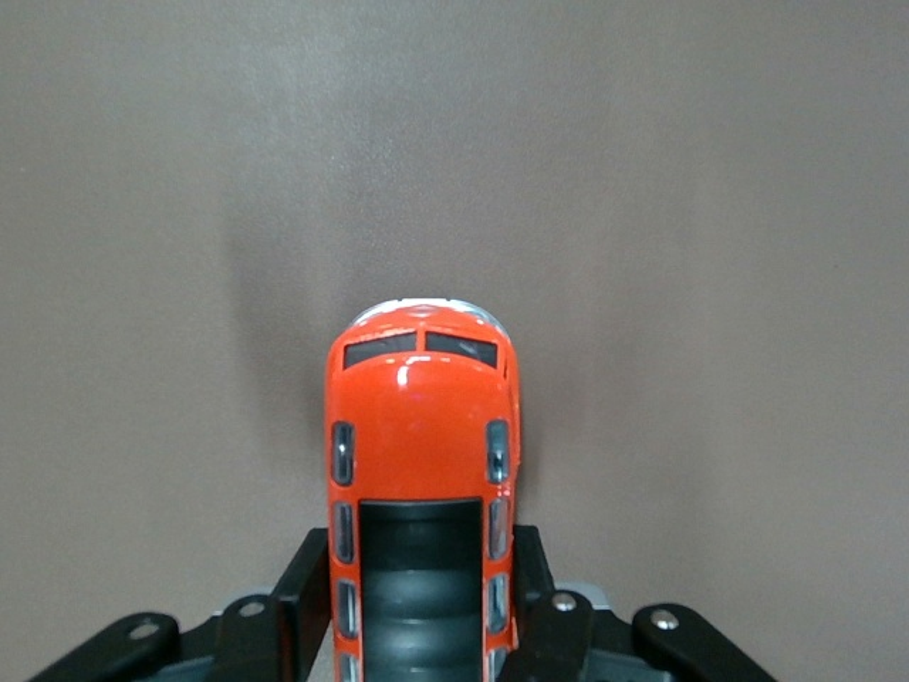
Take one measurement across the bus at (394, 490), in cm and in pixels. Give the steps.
Actual span ≈ 4.2 cm
Edges: (328, 490), (514, 490)
Apparent span = 514 - 328 = 186 px
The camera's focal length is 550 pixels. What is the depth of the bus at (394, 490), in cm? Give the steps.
Distance from the camera = focal length * actual span / apparent span = 550 * 4.2 / 186 = 12.4 cm
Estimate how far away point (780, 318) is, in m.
0.174
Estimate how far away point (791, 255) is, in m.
0.173
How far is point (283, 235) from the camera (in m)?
0.165
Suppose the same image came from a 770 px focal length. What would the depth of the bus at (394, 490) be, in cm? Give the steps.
Distance from the camera = focal length * actual span / apparent span = 770 * 4.2 / 186 = 17.4 cm
